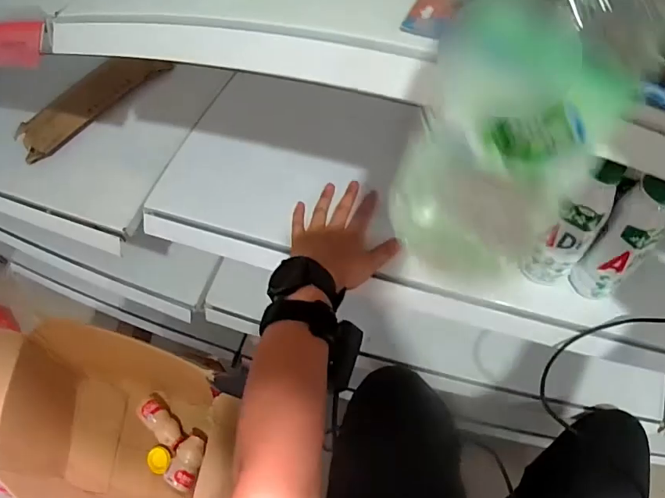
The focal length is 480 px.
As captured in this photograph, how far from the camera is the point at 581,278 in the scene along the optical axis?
0.503 m

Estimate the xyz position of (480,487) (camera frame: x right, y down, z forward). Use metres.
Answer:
(0.520, 0.899, 1.572)

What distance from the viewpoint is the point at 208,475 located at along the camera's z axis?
0.491 meters

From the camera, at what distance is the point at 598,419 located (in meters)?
0.695

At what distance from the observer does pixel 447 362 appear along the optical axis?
0.780m

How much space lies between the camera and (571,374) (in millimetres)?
724

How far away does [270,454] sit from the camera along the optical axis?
314 millimetres

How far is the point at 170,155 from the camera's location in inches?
26.13

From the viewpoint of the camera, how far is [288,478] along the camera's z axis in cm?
30.7

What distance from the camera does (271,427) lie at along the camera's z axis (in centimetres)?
33.1
